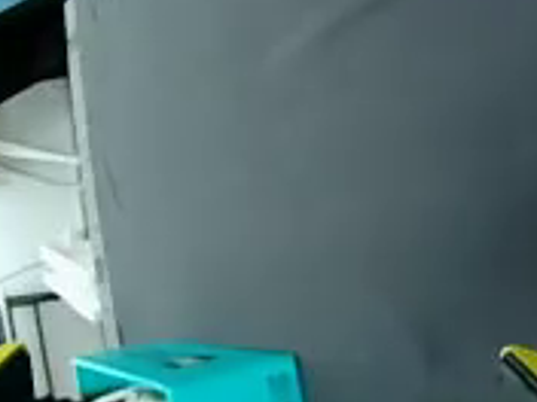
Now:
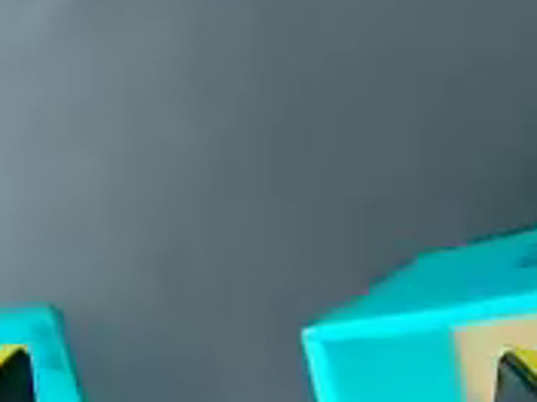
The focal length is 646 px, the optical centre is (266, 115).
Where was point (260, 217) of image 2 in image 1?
[532, 293]
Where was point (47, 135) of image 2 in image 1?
[294, 177]
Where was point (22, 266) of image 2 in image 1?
[259, 308]
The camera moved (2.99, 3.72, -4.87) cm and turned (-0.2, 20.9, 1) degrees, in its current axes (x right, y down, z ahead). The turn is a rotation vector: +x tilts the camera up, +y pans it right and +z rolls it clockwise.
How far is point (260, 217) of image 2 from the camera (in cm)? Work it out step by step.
In image 1: (532, 293)
Lens distortion: too large to triangulate
Estimated depth ≈ 46.3 cm
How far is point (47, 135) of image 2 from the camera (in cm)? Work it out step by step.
In image 1: (294, 177)
Lens distortion: too large to triangulate
Estimated depth ≈ 62.1 cm
